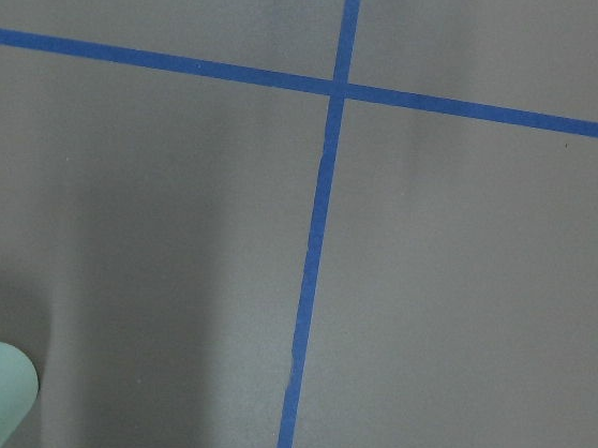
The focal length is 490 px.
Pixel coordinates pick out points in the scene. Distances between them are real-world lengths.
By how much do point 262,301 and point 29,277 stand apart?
0.154 metres

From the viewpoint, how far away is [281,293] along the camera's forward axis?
13.22 inches

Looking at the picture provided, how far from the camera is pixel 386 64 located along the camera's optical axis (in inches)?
12.92

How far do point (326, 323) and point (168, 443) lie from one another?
13.5 centimetres

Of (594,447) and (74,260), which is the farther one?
(594,447)

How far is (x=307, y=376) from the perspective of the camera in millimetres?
340

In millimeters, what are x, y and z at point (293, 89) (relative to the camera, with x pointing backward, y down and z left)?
(-327, -89, 4)

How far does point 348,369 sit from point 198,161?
174 mm

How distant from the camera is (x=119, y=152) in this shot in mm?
326

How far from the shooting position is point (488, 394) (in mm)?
345

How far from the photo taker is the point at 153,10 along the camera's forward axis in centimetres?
32.1

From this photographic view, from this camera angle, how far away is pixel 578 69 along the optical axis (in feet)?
1.091

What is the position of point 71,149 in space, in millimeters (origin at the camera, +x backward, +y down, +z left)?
(-325, -49, 149)

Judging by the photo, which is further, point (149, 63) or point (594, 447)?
point (594, 447)

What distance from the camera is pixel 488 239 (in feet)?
1.110

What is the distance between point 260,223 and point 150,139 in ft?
0.298

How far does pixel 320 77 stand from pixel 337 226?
0.328 ft

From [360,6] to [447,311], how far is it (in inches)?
8.42

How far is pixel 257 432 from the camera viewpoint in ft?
1.121

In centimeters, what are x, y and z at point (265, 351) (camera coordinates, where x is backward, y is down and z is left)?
(-33.8, 8.7, 2.3)
